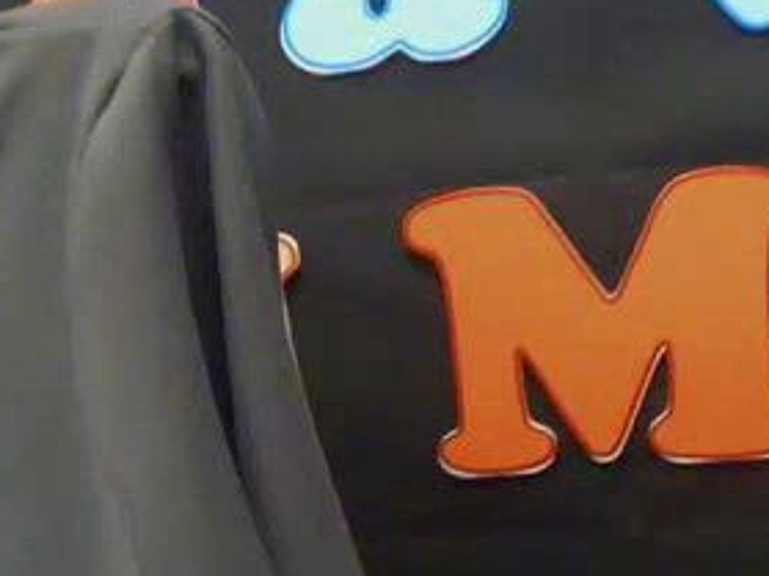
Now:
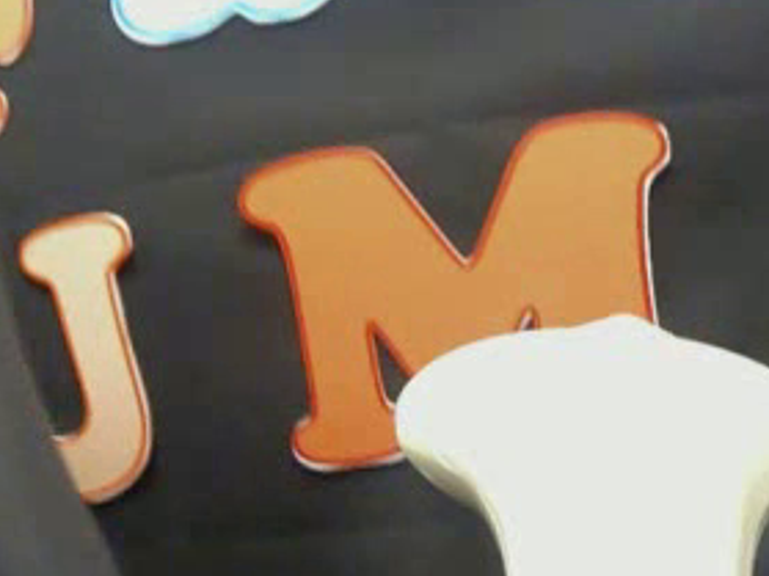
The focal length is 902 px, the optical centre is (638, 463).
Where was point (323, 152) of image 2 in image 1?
[482, 189]
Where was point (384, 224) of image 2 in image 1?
[536, 259]
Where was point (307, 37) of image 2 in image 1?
[464, 76]
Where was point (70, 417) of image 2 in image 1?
hidden
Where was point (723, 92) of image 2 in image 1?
out of view
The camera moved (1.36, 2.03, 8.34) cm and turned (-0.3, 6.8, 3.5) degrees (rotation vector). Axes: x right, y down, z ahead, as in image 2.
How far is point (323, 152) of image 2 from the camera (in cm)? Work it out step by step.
In image 1: (482, 189)
Lens distortion: too large to triangulate
Depth by eye ≈ 76.2 cm
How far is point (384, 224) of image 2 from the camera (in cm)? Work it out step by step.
In image 1: (536, 259)
Lens distortion: too large to triangulate
Depth by eye ≈ 79.4 cm
